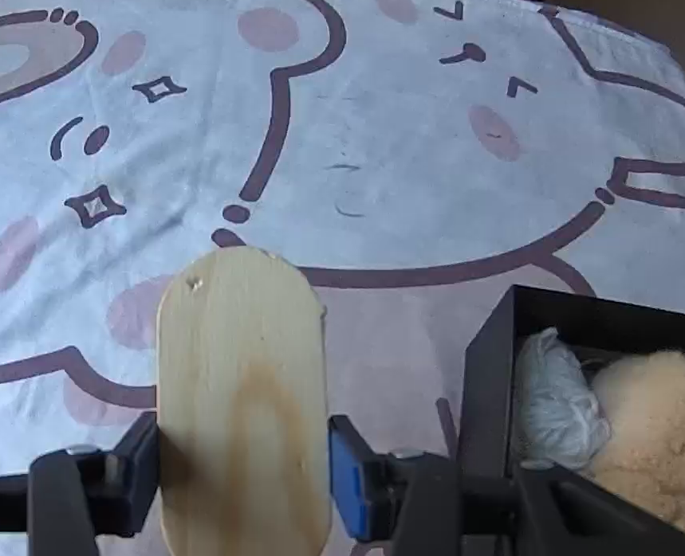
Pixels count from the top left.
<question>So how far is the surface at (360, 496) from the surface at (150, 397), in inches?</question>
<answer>6.8 inches</answer>
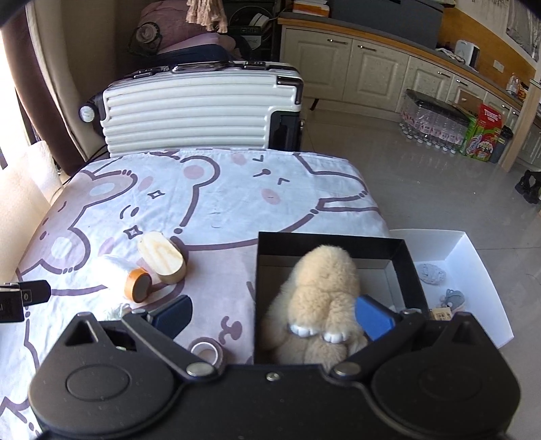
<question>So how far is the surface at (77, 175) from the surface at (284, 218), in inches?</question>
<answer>17.7 inches</answer>
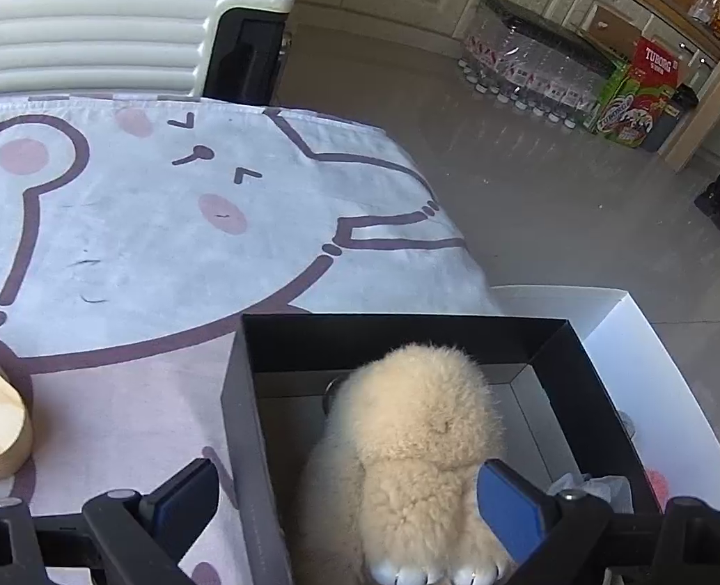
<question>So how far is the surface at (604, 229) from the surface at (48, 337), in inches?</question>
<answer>41.8 inches</answer>
